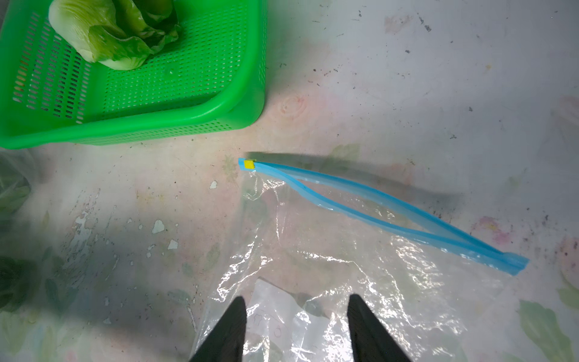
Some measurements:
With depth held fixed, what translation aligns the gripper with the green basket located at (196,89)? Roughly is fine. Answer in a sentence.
You point straight at the green basket after moving 0.14 metres to the left and 0.07 metres up.
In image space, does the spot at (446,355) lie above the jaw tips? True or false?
False.
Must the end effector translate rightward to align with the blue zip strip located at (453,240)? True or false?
True.
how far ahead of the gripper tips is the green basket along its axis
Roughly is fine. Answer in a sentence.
The approach-axis offset between the TCP and the green basket is 0.26 metres.
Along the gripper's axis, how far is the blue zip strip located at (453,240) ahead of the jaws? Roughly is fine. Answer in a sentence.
Looking down the gripper's axis, the fingertips are behind the blue zip strip located at (453,240) by 0.09 metres.
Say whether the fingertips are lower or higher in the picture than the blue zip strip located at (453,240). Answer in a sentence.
In the picture, the fingertips appear lower than the blue zip strip located at (453,240).
